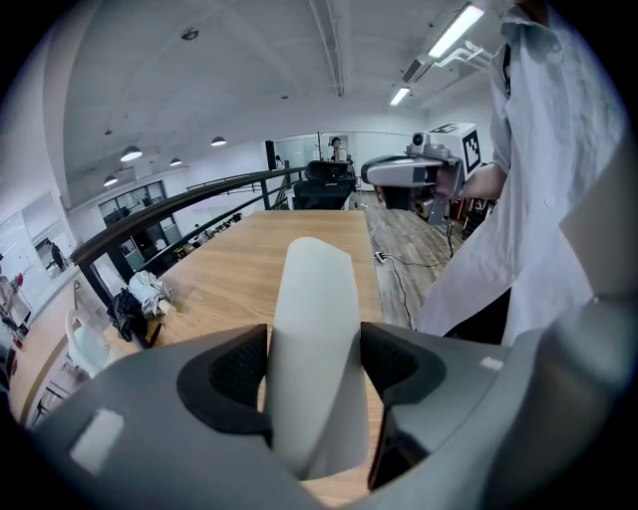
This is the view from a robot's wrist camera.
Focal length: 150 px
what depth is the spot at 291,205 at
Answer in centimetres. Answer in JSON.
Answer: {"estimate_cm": 180.3}
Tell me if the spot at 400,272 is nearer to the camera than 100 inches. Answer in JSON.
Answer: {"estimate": true}
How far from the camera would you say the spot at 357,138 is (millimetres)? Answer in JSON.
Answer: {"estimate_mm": 4489}
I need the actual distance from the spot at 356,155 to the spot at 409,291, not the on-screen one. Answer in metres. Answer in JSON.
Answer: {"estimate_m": 5.232}
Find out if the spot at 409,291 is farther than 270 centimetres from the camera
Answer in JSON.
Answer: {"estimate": false}
